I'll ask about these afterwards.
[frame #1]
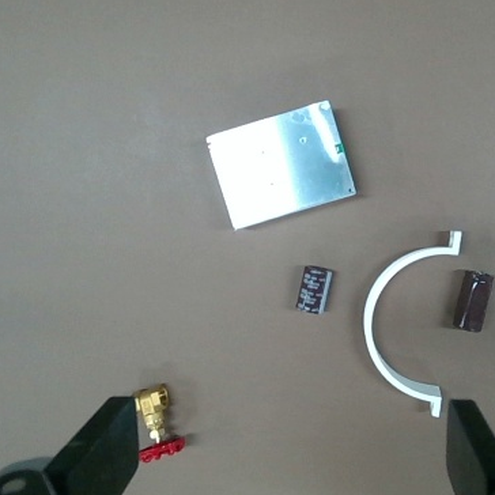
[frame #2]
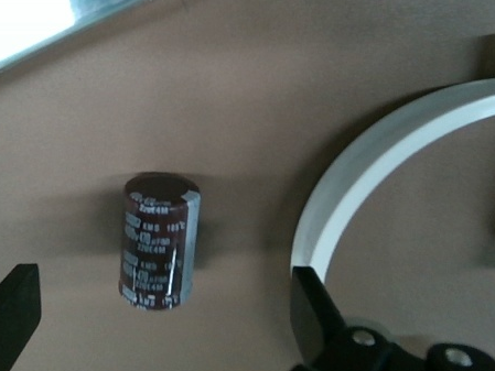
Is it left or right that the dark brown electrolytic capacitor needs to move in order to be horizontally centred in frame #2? Right
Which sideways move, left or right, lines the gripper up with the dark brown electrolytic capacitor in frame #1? Right
